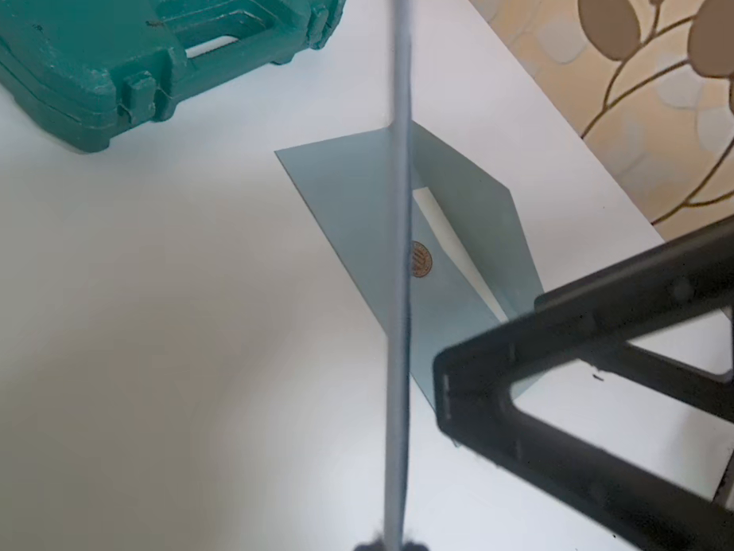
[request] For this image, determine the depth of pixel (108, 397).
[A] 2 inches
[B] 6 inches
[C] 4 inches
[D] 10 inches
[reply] [D]
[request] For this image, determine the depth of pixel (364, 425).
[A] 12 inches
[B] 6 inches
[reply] [A]
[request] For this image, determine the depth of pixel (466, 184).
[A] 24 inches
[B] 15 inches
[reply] [B]
